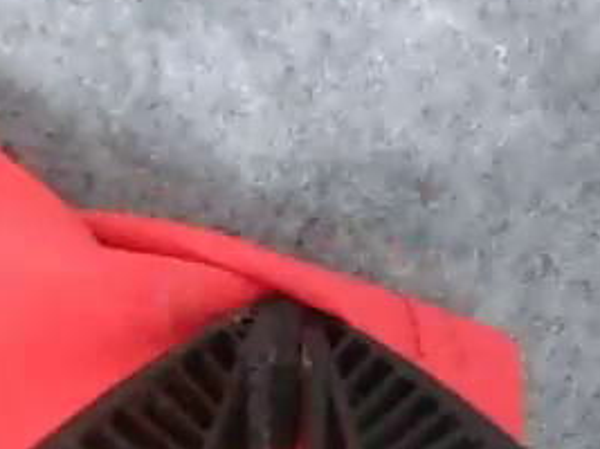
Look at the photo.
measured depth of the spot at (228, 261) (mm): 129
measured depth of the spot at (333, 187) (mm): 140
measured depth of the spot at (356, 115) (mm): 139
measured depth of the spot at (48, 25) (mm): 128
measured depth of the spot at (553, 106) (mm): 144
